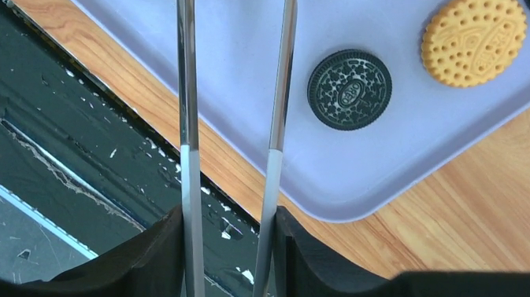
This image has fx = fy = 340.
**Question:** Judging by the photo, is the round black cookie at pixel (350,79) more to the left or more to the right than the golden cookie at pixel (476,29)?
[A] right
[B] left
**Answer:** [B] left

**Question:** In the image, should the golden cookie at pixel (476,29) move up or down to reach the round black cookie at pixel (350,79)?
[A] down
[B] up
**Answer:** [A] down

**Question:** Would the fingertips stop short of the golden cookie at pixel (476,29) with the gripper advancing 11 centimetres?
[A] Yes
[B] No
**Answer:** [B] No

